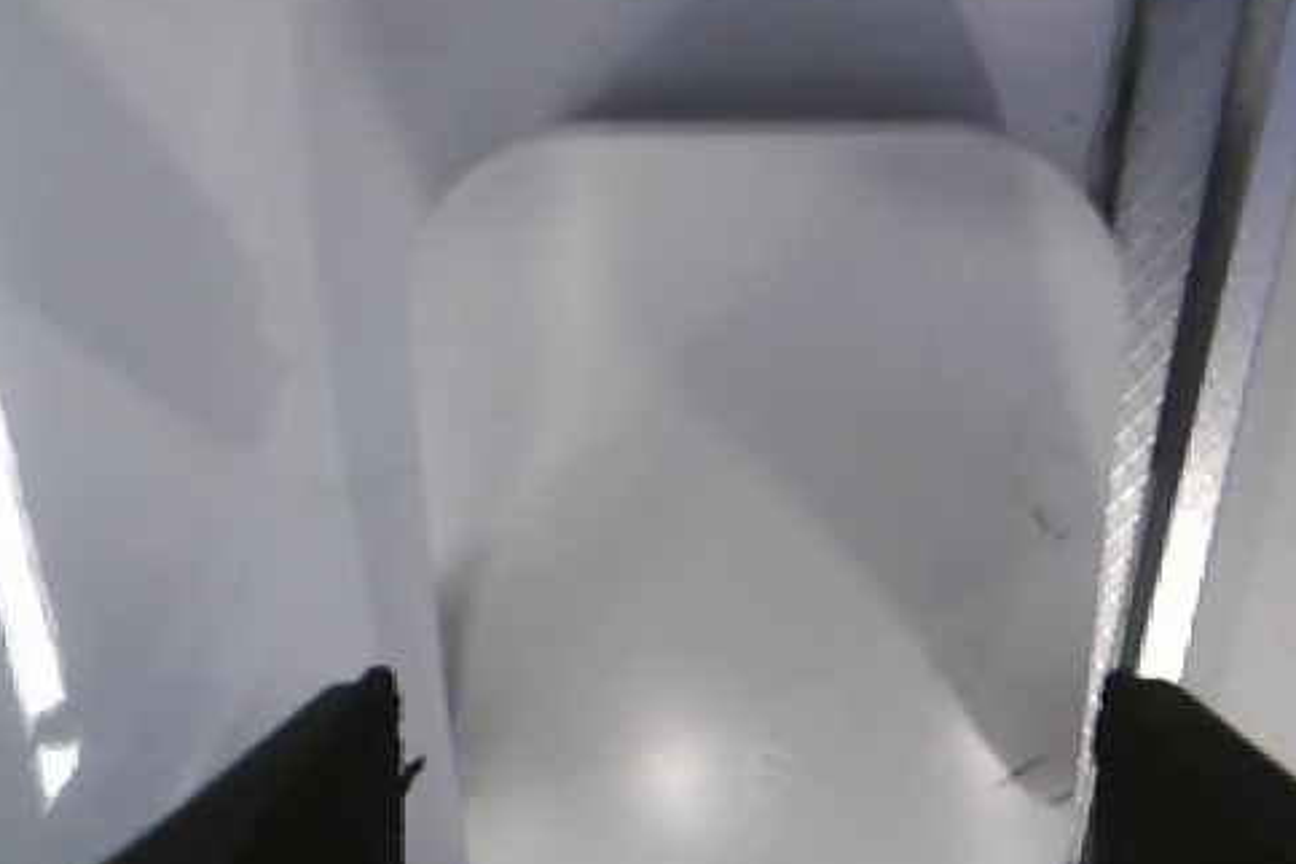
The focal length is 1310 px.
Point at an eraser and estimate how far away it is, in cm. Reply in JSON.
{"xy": [763, 570], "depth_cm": 12.1}
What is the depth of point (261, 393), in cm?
14.9
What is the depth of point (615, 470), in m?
0.12
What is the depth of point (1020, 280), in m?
0.11
